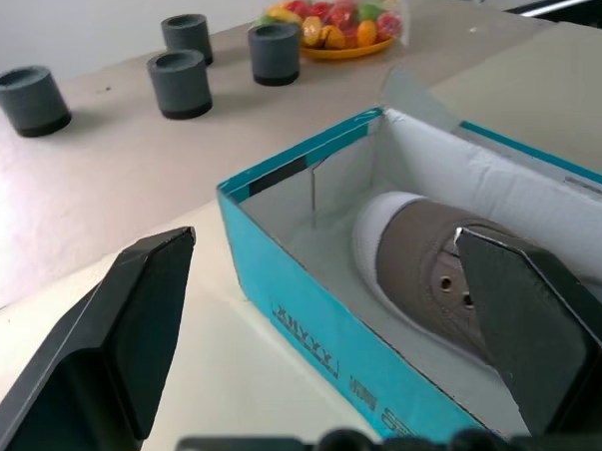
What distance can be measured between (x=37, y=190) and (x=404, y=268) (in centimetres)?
33.4

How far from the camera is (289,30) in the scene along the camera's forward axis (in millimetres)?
463

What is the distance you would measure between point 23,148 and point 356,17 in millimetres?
428

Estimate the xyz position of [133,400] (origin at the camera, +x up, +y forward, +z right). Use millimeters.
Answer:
(-29, 65, -28)

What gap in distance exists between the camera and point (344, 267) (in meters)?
0.254

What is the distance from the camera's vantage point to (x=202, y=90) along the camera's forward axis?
1.405 feet

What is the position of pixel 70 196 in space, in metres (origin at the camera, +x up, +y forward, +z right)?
(0.026, 0.343, -0.205)

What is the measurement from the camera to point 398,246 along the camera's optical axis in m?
0.212

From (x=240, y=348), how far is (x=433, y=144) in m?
0.172

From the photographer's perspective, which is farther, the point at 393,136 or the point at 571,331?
the point at 393,136

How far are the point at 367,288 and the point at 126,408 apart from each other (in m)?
0.189

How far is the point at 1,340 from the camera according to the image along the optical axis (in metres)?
0.234

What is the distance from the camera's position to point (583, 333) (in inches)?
2.46

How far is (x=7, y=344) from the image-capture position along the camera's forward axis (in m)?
0.232

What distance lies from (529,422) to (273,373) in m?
0.156

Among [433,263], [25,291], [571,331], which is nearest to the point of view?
[571,331]

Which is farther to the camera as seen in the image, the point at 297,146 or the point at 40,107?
the point at 40,107

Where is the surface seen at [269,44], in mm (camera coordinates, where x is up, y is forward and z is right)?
(208, 448, -37)

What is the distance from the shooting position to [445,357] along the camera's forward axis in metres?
0.208

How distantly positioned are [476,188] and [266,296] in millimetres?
141

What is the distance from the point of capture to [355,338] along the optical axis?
15.6cm

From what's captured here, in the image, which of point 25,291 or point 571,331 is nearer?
point 571,331

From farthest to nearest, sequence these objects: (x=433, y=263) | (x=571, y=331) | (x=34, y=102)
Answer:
(x=34, y=102), (x=433, y=263), (x=571, y=331)
